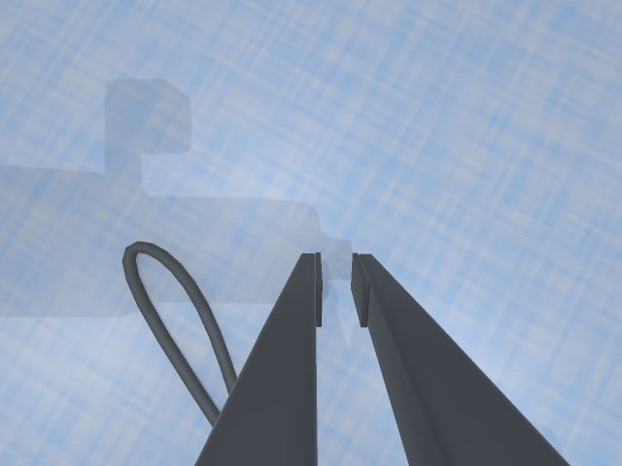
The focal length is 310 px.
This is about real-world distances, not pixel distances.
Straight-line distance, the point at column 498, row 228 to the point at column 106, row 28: 0.22 m.
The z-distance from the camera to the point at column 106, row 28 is 0.16 m.
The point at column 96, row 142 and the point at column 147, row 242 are 0.06 m apart.
